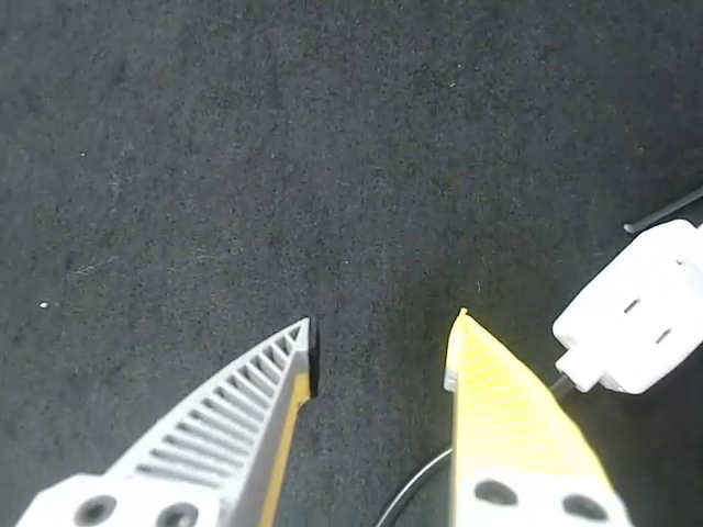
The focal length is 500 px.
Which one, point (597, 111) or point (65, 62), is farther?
point (65, 62)

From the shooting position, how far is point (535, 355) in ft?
0.545

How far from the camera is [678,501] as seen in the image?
154 mm

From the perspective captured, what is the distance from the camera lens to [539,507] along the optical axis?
0.232 feet

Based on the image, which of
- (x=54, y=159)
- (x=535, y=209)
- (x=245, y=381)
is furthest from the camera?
(x=54, y=159)

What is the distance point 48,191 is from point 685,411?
0.240 meters

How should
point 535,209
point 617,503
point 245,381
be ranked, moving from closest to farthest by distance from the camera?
point 617,503 < point 245,381 < point 535,209

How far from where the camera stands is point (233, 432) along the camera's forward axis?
0.089 metres

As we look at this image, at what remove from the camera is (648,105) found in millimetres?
173

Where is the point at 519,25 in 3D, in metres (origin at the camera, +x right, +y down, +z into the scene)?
(0.065, -0.085, 0.184)

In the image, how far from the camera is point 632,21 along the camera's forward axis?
0.585ft

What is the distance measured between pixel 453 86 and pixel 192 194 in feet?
0.345

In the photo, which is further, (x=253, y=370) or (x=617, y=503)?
(x=253, y=370)

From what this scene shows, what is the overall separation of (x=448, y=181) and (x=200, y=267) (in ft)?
0.315

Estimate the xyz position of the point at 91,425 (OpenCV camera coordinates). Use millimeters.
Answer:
(-91, 61, 183)

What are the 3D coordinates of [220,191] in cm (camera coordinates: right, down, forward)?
(-4.5, -2.5, 18.9)

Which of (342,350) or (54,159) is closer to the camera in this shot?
(342,350)

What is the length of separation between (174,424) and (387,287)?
100 mm

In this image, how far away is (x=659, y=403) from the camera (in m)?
0.159

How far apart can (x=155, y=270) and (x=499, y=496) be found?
5.88 inches

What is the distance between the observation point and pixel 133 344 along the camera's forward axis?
185 mm

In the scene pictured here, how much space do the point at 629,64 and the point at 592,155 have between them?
0.036 metres

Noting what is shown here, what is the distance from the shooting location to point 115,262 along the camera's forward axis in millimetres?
191
